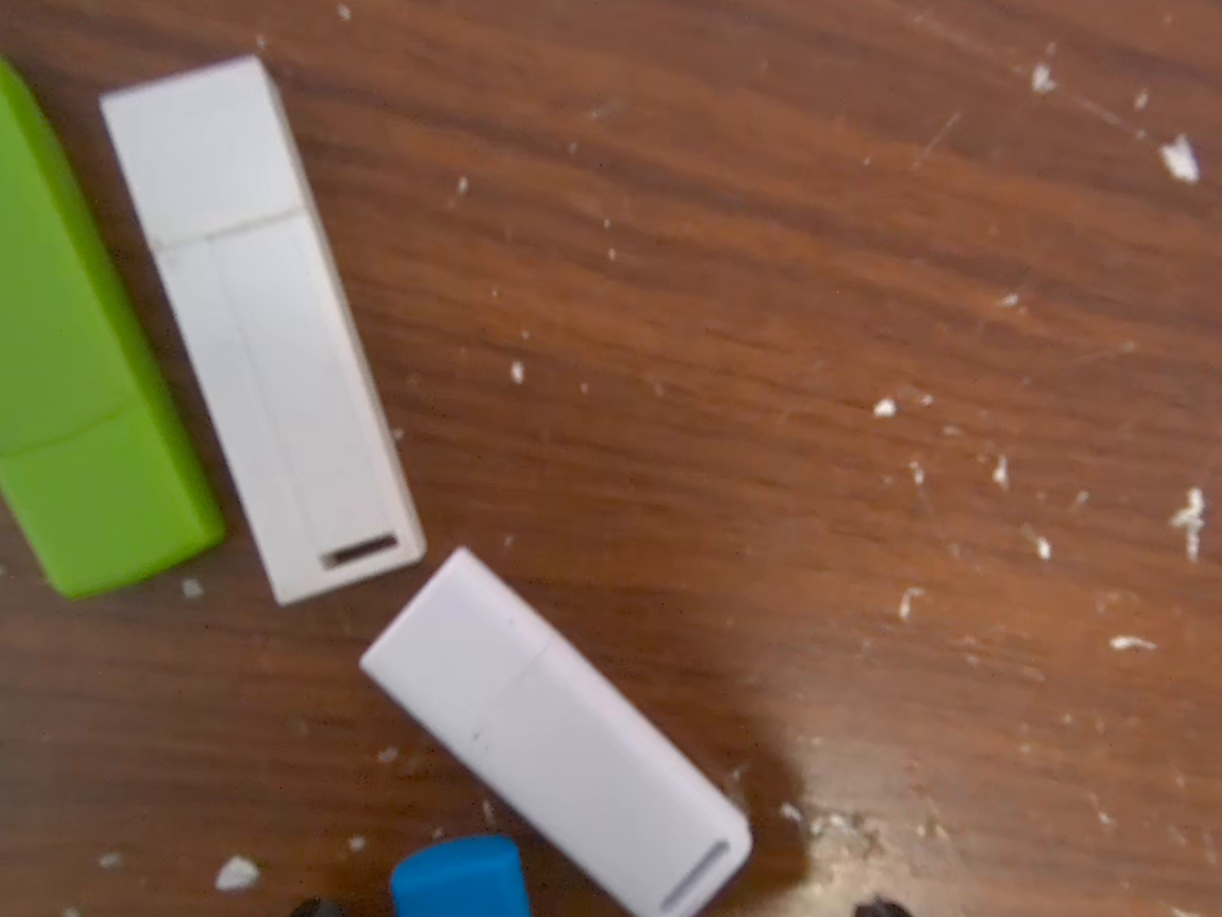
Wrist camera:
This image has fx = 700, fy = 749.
The white usb flash drive at (x=199, y=129) is approximately seventeen millimetres in width.
The scene depth at the white usb flash drive at (x=199, y=129) is seventy-four millimetres.
